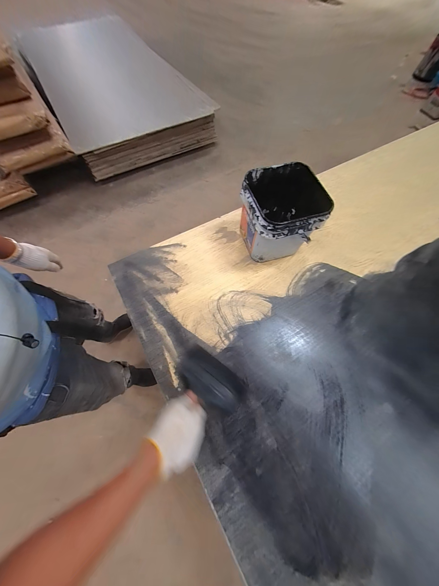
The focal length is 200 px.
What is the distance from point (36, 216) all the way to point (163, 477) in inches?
78.97

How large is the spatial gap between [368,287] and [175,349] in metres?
0.65

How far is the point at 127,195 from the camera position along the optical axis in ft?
5.44

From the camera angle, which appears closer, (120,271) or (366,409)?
(366,409)

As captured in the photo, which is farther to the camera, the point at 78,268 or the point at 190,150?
the point at 190,150

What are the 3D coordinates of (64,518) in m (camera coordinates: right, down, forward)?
(-0.210, 0.306, 0.267)

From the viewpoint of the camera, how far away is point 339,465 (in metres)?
0.46

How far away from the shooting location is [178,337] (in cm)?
56.6

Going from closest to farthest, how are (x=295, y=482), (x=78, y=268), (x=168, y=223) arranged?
1. (x=295, y=482)
2. (x=78, y=268)
3. (x=168, y=223)

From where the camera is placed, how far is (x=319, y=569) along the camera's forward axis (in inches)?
15.39

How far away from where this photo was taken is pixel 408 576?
385mm

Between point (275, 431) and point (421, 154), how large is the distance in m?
1.37

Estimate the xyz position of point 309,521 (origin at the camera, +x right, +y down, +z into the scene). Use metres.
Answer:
(0.190, 0.483, 0.418)

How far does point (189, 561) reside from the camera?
2.845ft

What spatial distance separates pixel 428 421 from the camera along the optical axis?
49.6 cm

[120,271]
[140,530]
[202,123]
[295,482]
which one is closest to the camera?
[295,482]

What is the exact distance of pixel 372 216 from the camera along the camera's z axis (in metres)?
0.77

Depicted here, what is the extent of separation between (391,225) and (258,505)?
980 mm

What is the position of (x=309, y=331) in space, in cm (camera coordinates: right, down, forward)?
(26.9, 11.6, 58.9)

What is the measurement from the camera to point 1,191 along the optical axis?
1.36 meters

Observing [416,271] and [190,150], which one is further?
[190,150]

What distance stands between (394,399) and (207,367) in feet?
1.63

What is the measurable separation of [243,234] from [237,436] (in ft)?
1.93
